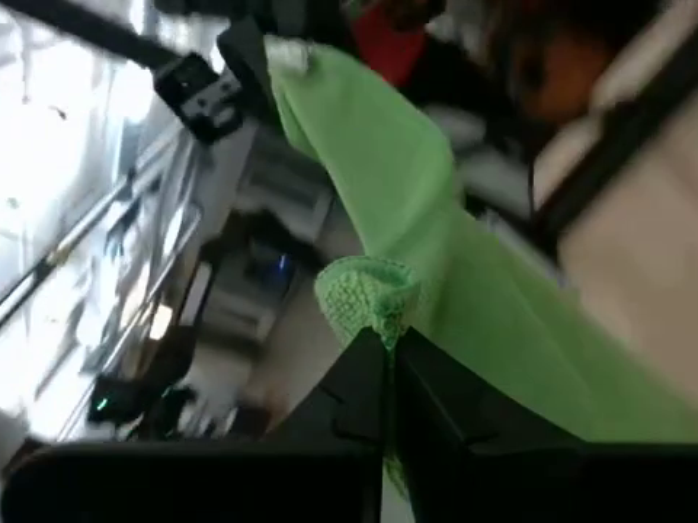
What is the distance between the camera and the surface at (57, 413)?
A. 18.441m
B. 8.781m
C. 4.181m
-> C
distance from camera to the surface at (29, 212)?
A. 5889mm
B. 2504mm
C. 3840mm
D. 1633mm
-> C
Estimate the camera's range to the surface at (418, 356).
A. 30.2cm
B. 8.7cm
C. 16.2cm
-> B
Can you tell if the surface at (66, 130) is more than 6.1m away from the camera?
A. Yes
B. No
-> B
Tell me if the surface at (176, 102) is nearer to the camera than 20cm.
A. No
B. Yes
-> A
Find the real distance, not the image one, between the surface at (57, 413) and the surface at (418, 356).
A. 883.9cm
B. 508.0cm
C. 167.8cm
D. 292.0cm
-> B
